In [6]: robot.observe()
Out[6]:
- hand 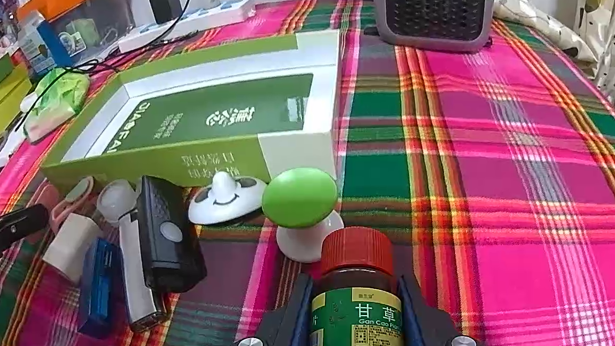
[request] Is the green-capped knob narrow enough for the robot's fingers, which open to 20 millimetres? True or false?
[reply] false
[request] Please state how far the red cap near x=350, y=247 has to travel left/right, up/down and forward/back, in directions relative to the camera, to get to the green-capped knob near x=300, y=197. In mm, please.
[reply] 21 to the left, 18 up, 23 forward
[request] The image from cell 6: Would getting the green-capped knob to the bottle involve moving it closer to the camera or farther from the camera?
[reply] closer
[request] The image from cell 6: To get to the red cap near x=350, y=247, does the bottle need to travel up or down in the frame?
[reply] up
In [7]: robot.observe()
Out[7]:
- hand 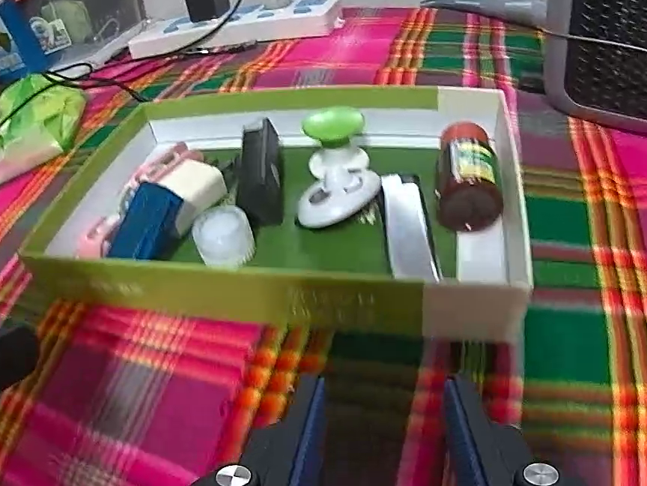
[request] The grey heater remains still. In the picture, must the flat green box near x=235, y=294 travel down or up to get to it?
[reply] up
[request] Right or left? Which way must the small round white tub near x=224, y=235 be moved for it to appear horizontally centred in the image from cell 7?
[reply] right
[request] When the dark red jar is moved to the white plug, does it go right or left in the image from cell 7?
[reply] left
